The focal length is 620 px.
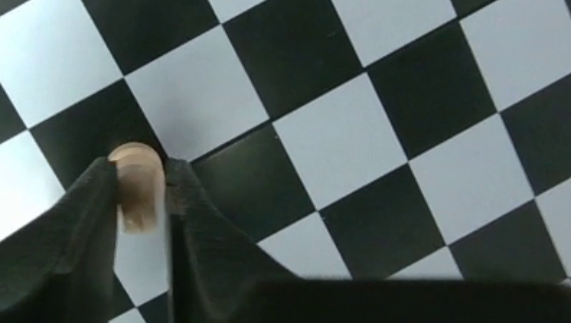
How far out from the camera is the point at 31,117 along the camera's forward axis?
0.167m

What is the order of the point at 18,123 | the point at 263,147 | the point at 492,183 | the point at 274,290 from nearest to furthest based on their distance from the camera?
the point at 274,290 < the point at 18,123 < the point at 263,147 < the point at 492,183

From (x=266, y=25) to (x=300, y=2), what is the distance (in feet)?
0.039

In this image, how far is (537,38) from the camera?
0.200 m

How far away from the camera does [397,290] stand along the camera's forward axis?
0.119 ft

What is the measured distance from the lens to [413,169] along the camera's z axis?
201 mm

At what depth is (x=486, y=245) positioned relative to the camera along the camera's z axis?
215mm

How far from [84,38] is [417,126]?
10.3 centimetres

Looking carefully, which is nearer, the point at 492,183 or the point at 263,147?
the point at 263,147

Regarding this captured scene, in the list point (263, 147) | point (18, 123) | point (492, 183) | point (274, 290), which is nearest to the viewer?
point (274, 290)

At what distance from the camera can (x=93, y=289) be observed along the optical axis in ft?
0.329

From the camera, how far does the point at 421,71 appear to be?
0.634 ft

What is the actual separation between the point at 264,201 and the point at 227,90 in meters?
0.036

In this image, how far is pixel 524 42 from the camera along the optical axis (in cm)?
19.9

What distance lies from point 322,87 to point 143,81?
53mm

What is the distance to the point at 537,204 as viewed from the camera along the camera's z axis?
21.6 centimetres

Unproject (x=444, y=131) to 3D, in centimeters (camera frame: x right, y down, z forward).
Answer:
(4.7, -1.0, 20.0)

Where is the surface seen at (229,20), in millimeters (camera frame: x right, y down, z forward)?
(-16, -40, 174)

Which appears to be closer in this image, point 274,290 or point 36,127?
point 274,290

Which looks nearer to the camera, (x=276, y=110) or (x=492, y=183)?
(x=276, y=110)

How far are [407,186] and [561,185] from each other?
5.1cm

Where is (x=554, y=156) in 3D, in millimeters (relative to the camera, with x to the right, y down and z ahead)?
(82, -3, 212)

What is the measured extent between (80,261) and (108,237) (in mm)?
39
